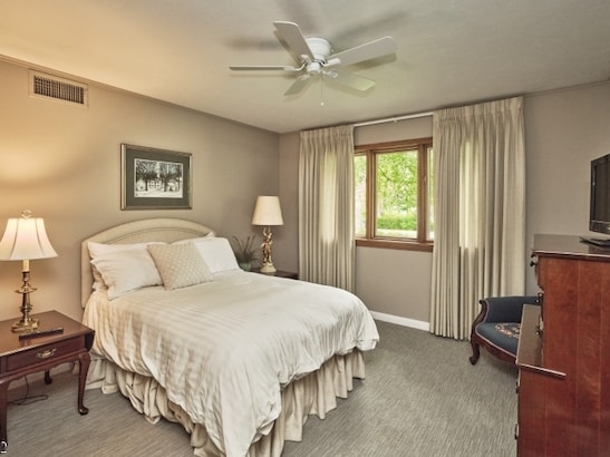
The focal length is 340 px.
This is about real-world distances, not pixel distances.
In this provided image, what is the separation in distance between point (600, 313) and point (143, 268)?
3020mm

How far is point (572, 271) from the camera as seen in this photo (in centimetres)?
125

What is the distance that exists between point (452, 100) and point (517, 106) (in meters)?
0.60

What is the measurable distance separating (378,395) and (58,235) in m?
2.95

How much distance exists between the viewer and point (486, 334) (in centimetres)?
286

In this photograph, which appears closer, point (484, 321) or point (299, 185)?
point (484, 321)

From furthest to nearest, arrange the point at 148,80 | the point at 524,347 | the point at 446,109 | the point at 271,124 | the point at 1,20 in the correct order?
the point at 271,124
the point at 446,109
the point at 148,80
the point at 1,20
the point at 524,347

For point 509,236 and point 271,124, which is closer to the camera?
point 509,236

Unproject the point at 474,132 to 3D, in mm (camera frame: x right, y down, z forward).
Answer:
(1776, -1010, 3622)

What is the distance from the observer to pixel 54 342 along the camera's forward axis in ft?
7.30

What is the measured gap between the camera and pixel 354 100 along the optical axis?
3589mm

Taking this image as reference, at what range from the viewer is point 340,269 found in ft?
15.1

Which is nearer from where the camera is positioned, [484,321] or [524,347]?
[524,347]

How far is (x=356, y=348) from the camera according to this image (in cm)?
284

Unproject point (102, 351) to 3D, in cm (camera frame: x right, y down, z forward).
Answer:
(-157, 95, 266)

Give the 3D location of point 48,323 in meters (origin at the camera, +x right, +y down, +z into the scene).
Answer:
(-1.87, 0.69, 2.50)

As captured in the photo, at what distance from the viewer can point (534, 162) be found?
11.2 feet

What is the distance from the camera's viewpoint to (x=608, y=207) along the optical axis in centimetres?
169

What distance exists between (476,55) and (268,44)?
1517mm

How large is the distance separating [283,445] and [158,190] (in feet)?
9.00

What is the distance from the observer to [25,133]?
274 cm

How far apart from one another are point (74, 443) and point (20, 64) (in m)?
2.79

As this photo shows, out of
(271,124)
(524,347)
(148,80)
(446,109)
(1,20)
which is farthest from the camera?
(271,124)
